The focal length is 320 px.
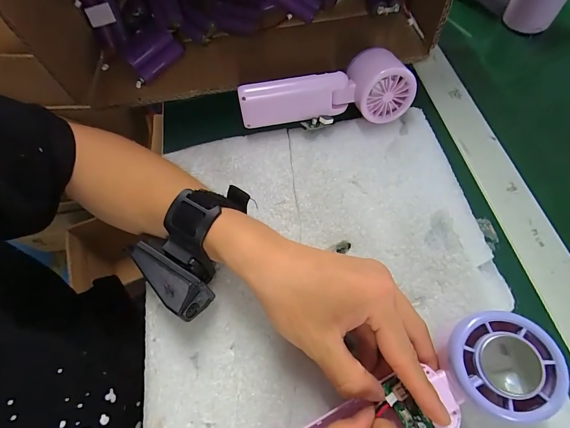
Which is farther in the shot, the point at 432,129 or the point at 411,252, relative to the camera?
the point at 432,129

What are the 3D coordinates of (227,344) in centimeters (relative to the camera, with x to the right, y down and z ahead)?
(-4.3, 9.8, 23.6)

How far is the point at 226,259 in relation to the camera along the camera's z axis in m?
0.204

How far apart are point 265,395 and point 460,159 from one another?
0.894 ft

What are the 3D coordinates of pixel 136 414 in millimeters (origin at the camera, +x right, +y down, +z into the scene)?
(-126, 170, 268)

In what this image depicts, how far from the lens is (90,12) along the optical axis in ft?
1.245

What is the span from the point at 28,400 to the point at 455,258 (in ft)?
1.027

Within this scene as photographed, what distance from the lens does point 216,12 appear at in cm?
41.1

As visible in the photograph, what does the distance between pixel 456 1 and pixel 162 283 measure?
0.500 metres

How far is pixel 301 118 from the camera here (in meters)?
0.318

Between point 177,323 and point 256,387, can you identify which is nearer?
point 256,387

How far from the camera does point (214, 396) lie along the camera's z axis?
0.220 meters

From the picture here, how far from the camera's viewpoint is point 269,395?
220 millimetres

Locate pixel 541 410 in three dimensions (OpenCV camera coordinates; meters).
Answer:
(0.132, 0.101, 0.163)

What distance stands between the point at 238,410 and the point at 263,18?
0.436m

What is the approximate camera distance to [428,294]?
0.244 meters

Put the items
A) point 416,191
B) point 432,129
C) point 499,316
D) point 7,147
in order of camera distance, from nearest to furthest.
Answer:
point 499,316 → point 7,147 → point 416,191 → point 432,129

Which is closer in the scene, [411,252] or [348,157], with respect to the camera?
[411,252]

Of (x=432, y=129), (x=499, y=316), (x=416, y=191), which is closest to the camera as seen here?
(x=499, y=316)

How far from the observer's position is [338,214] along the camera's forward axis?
0.919ft

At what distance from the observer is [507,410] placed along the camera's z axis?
16.5 centimetres

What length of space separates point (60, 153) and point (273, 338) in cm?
22.1

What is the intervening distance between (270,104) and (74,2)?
280 mm
